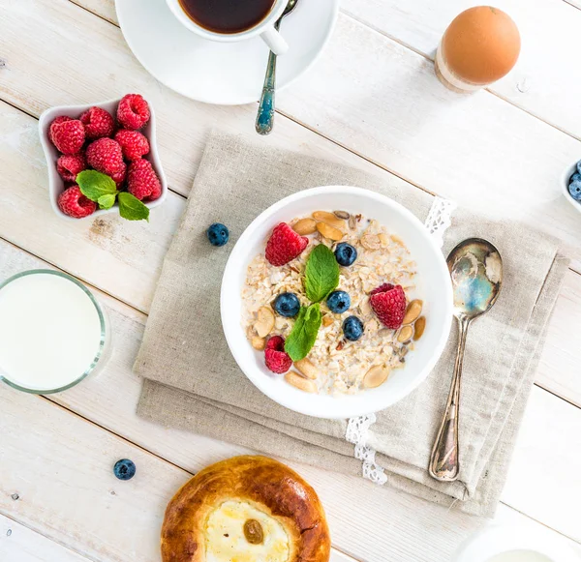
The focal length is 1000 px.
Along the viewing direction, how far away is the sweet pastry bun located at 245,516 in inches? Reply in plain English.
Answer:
Along the camera's viewing axis, the sweet pastry bun located at 245,516 is 25.6 inches out.
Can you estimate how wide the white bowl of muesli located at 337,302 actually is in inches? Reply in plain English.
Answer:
The physical width of the white bowl of muesli located at 337,302 comes out to 5.6 inches.
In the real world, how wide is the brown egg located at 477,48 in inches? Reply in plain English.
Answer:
To grasp the brown egg located at 477,48, the gripper must open about 1.8 inches.
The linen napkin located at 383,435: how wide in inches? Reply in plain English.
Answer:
The physical width of the linen napkin located at 383,435 comes out to 9.9 inches.
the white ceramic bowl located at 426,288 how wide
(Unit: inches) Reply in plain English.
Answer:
For the white ceramic bowl located at 426,288, the width is 5.6 inches.
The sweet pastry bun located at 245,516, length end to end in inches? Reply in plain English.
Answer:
The longest side of the sweet pastry bun located at 245,516 is approximately 4.1 inches.
